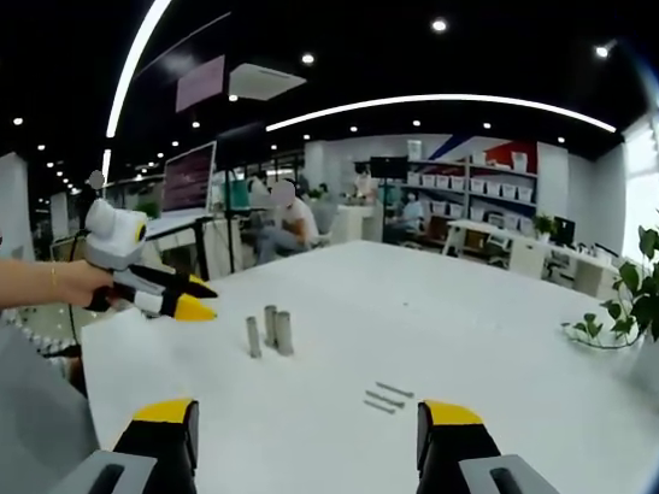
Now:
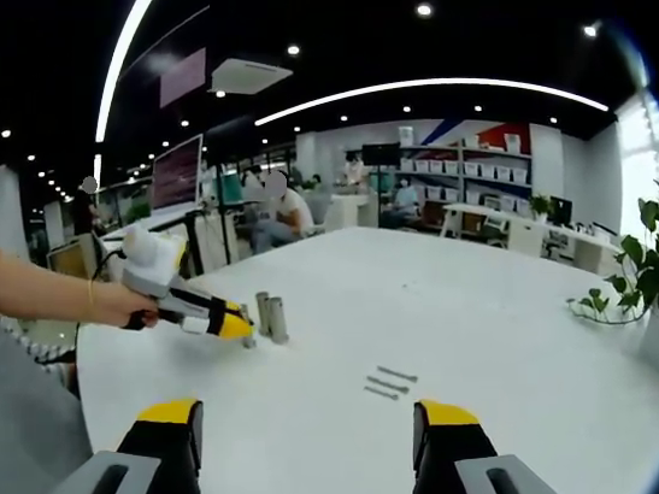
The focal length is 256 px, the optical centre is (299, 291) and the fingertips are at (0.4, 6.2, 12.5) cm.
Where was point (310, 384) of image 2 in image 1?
[313, 396]
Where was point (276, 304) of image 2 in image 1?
[284, 318]
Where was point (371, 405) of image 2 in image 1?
[370, 419]
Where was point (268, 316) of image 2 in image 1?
[275, 328]
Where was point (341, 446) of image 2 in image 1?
[341, 454]
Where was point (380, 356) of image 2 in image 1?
[379, 371]
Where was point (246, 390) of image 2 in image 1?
[249, 398]
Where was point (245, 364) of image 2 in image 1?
[250, 373]
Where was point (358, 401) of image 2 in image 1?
[357, 415]
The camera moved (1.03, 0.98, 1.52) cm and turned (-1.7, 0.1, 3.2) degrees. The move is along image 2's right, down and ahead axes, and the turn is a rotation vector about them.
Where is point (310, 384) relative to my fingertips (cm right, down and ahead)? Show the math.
Same point in image 1: (313, 396)
Lens distortion: small
Without the rotation = (313, 396) rotated by (1.7, -0.1, -3.2) degrees = (318, 386)
Parallax in x = 318 - 310 = 8 px, too small to triangulate
Depth by eye ≈ 27.7 cm
Right of the camera ≈ 1.2 cm
Down from the camera ≈ 10.6 cm
Offset = (right, down, depth) - fingertips = (1.2, 10.6, 27.7) - (0.4, 6.2, 12.5) = (0.8, 4.4, 15.2) cm
Would closing now pinch that exact spot? no
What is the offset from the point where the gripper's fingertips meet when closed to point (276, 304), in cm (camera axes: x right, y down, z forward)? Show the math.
Same point in image 1: (284, 318)
Lens distortion: small
Without the rotation = (284, 318) rotated by (1.7, -0.1, -3.2) degrees = (285, 311)
Parallax in x = 285 - 276 = 9 px, too small to triangulate
Depth by eye ≈ 33.5 cm
Right of the camera = (x - centre x) * depth / focal length = (276 - 299) * 33.5 / 256 = -3.0 cm
Down from the camera = (y - centre y) * depth / focal length = (304 - 291) * 33.5 / 256 = 1.7 cm
Offset = (right, down, depth) - fingertips = (-3.0, 1.7, 33.5) - (0.4, 6.2, 12.5) = (-3.4, -4.5, 21.0) cm
Would closing now pinch that exact spot? no
